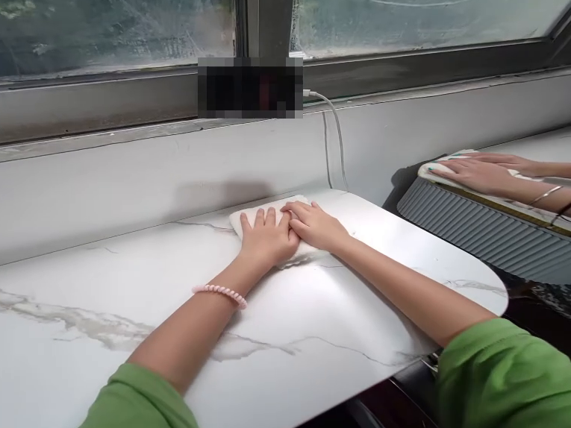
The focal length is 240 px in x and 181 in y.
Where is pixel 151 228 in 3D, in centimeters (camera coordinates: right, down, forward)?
(-24.9, 3.5, 40.8)

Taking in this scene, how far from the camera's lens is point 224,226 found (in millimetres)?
415

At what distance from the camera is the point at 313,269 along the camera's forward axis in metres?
0.354

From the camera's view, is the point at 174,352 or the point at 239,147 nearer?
the point at 174,352

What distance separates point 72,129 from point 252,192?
1.079ft

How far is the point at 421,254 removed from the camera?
40.1 cm

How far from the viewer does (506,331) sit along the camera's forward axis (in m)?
0.227

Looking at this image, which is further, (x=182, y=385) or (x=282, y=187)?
(x=282, y=187)

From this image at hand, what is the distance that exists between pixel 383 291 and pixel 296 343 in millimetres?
131

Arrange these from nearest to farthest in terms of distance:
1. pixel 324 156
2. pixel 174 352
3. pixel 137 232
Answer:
pixel 174 352, pixel 137 232, pixel 324 156

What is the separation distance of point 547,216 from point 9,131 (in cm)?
90.8

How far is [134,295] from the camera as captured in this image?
27.4 centimetres

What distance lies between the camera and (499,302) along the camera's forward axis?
344mm

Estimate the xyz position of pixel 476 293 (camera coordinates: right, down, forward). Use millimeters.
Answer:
(243, 140, 350)

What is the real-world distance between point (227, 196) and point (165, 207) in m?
0.122

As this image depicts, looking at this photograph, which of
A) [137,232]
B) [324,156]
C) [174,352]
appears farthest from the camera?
[324,156]

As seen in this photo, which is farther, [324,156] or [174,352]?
[324,156]

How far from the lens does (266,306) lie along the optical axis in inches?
11.36

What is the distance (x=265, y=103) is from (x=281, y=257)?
0.402 metres

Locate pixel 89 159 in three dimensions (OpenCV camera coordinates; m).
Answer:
(-0.276, -0.103, 0.305)

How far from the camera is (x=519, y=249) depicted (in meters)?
0.562

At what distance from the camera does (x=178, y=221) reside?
1.429 ft

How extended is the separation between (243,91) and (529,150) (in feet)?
2.616
